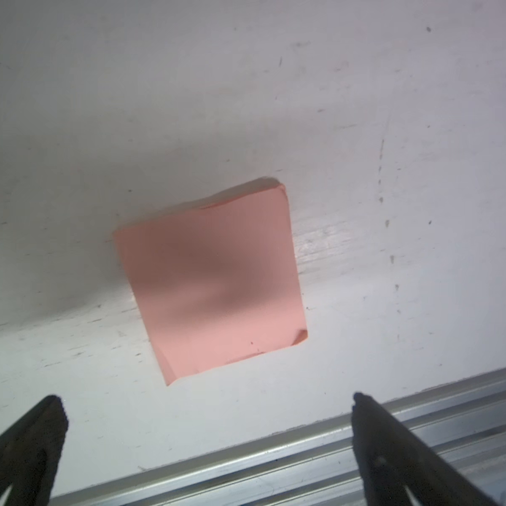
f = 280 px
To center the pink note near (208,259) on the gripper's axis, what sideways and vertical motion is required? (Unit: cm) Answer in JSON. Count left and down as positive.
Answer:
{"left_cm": 0.3, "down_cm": -2.5}
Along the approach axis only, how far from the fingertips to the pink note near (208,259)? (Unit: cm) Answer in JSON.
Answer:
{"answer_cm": 5.4}
